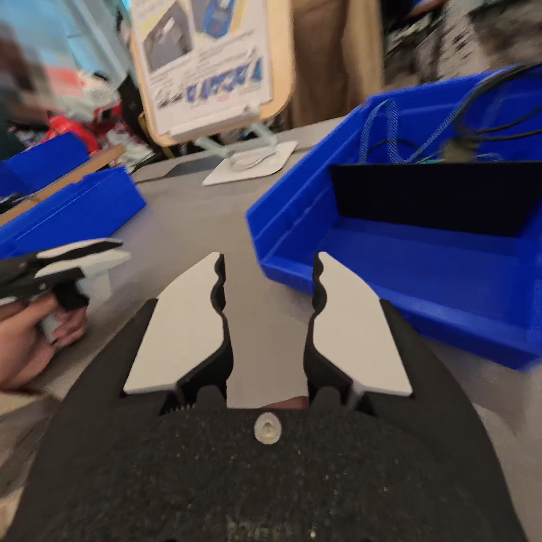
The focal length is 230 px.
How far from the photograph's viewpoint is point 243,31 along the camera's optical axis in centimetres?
37.5

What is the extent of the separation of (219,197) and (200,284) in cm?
45.8

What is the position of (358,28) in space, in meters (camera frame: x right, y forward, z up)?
(0.427, 1.108, 1.179)

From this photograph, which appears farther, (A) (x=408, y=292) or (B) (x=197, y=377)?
(A) (x=408, y=292)

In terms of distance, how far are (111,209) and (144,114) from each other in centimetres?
119.9

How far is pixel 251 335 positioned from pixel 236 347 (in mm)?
19

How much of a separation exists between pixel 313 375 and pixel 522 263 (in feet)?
0.78

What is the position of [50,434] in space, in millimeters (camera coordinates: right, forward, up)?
(-50, 51, -37)

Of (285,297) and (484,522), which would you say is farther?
(285,297)

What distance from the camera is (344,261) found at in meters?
0.27

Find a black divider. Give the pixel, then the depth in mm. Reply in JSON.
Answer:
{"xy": [434, 199], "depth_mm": 236}

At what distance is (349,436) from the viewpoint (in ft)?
0.16

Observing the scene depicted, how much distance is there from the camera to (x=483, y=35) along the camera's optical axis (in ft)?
10.22

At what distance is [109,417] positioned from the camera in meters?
0.05

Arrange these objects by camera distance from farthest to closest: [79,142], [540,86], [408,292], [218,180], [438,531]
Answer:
[79,142]
[218,180]
[540,86]
[408,292]
[438,531]

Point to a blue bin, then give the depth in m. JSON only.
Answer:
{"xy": [293, 223], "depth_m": 0.260}

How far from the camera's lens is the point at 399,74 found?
3.18 m

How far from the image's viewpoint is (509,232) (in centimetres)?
21.9

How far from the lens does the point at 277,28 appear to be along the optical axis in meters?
0.35
